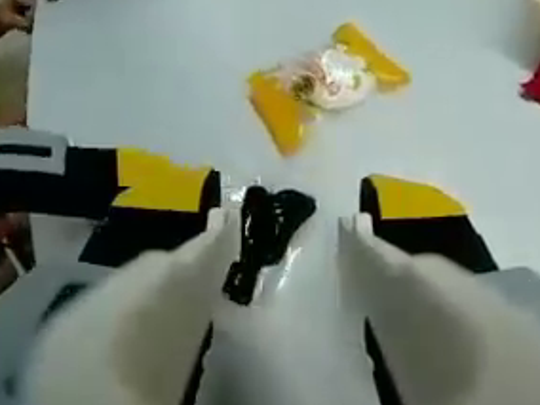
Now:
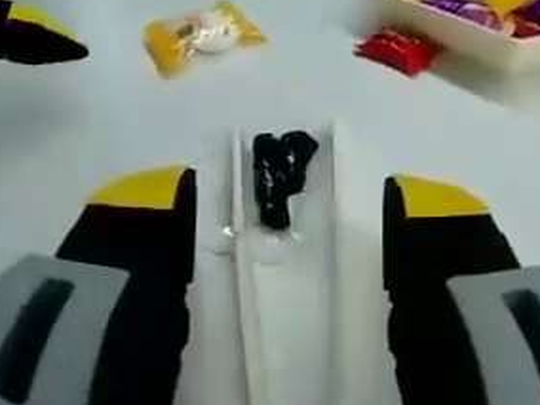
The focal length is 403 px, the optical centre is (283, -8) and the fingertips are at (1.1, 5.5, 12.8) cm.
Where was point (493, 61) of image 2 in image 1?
out of view
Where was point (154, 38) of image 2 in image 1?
[264, 96]
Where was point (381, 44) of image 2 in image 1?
out of view
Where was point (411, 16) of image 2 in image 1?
out of view
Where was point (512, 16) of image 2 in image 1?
out of view
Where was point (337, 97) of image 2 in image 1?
[515, 172]
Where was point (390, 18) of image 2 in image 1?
out of view
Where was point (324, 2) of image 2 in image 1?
[463, 1]
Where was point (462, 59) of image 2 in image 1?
out of view
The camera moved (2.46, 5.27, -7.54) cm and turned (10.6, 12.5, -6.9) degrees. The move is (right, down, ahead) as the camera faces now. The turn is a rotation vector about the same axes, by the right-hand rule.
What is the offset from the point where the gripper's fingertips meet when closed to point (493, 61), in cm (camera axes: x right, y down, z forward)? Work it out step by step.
Same point in image 1: out of view, so can't triangulate
Depth ~ 20.0 cm
Right of the camera ~ 11.6 cm
Down from the camera ~ 3.8 cm
From the fingertips = (right, down, depth) - fingertips = (11.6, 3.8, 20.0) - (1.1, 5.5, 12.8) = (10.5, -1.7, 7.2) cm
Between the fingers? no
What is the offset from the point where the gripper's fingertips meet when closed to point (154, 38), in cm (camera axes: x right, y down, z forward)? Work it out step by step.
Same point in image 1: (264, 96)
Lens distortion: small
Corrected for the turn = (264, 96) rotated by (-10.6, -12.5, 6.9) degrees = (150, 178)
Disparity in y = 178 - 38 = 140 px
Pixels from centre = 178 - (-8) = 186 px
Depth = (focal length * move down - pixels from centre * move ahead) / disparity = (403 * 5.27 - 186 * (-7.54)) / 140 = (2123.81 - (-1402.44)) / 140 = 3526.25 / 140 = 25.2 cm
Right of the camera ~ -8.4 cm
Down from the camera ~ 3.0 cm
From the fingertips = (right, down, depth) - fingertips = (-8.4, 3.0, 25.2) - (1.1, 5.5, 12.8) = (-9.5, -2.5, 12.4) cm
Between the fingers? no
